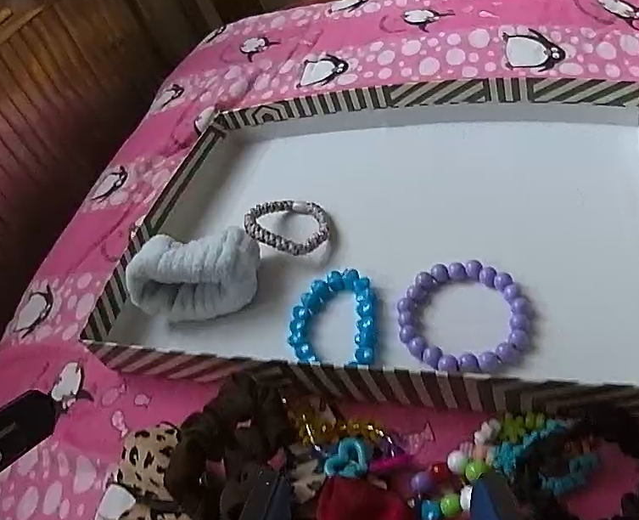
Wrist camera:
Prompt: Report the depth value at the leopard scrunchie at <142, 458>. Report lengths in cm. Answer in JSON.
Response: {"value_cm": 23.4}

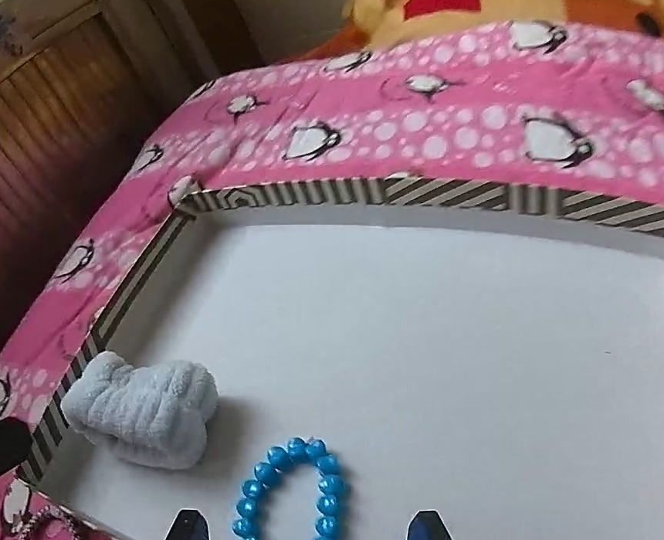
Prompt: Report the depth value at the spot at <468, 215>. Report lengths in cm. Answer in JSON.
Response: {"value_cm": 26.8}

